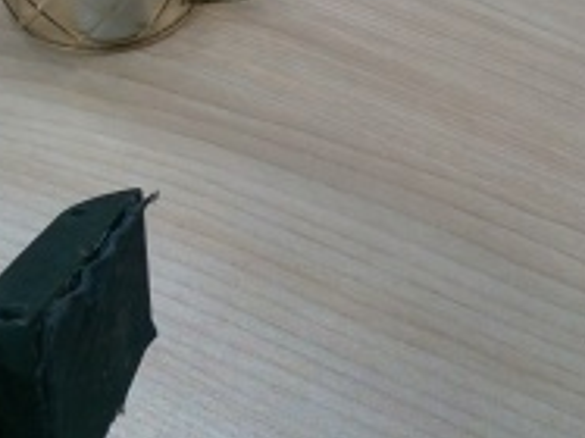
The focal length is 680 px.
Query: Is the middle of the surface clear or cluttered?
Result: Clear, nothing on it
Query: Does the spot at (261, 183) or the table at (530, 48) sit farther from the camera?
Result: the table at (530, 48)
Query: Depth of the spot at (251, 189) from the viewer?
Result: around 196 millimetres
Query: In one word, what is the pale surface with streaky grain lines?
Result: Table
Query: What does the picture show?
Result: A pale wood-grain surface with a dark, rough-edged gripper finger at the lower left and part of a gold wire object at the top left.
